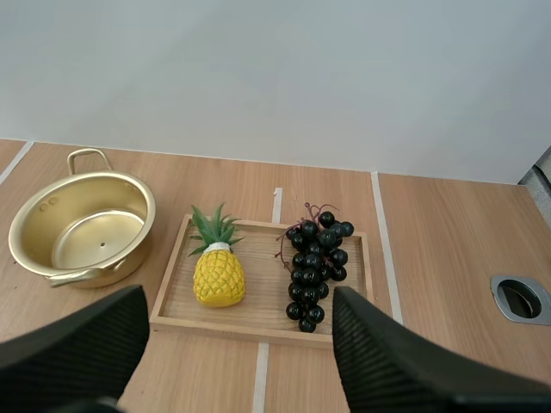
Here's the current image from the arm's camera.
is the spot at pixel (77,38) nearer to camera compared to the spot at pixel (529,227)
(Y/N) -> Y
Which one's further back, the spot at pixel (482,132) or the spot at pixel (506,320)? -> The spot at pixel (482,132).
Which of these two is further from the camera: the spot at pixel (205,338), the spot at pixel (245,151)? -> That's the spot at pixel (245,151).
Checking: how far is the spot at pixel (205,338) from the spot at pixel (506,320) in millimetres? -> The distance is about 381 mm.
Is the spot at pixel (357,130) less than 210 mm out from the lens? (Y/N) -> N
